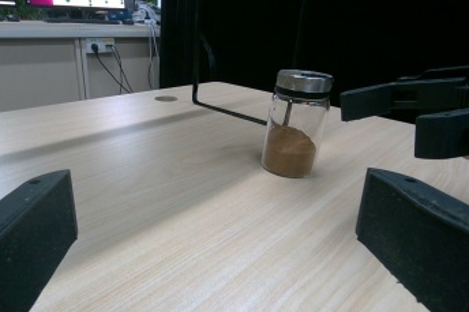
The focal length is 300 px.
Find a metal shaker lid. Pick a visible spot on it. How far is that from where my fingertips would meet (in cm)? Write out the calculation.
Where the fingertips would meet: at (217, 176), depth ≈ 11.4 cm
Metal shaker lid: at (297, 81), depth ≈ 28.2 cm
Ahead = object depth - fingertip depth = 28.2 - 11.4 = 16.8 cm
Right of the fingertips ≈ 9.2 cm
Down from the fingertips ≈ -8.0 cm
Distance = √(ahead² + right² + down²) = √(16.8² + 9.2² + (-8.0)²) = 20.8 cm
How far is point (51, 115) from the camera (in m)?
0.494
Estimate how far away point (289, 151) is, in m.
0.313
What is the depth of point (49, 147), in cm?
37.0
